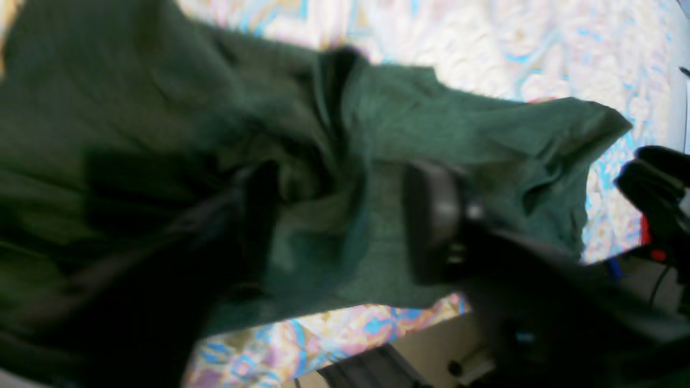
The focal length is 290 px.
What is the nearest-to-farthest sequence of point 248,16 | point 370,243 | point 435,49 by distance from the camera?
point 248,16 → point 370,243 → point 435,49

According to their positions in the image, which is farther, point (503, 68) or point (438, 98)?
point (503, 68)

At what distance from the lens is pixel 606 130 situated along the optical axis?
327 mm

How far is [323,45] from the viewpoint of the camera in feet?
0.57

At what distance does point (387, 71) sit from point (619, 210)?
47.6 centimetres

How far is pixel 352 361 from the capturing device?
292 mm

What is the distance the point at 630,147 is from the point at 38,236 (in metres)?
0.62

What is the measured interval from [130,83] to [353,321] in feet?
0.67

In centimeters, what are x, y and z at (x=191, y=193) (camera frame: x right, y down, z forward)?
(-7.6, -0.2, 14.1)

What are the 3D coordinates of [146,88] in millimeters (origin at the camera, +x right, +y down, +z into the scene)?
(-87, -47, 125)

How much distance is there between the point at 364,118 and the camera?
17.3 centimetres

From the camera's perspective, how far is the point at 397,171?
0.19 meters

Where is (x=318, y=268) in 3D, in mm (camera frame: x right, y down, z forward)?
(-20, 43, 177)

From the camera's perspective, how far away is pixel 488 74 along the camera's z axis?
250 mm

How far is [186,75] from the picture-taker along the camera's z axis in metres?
0.13

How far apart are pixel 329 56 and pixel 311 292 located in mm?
143

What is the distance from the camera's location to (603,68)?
13.35 inches

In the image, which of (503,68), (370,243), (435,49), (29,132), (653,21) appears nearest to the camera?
(29,132)

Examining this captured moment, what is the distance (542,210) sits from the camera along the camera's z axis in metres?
0.28

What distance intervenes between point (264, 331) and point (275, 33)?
18.6cm

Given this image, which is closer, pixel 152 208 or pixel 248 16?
pixel 152 208
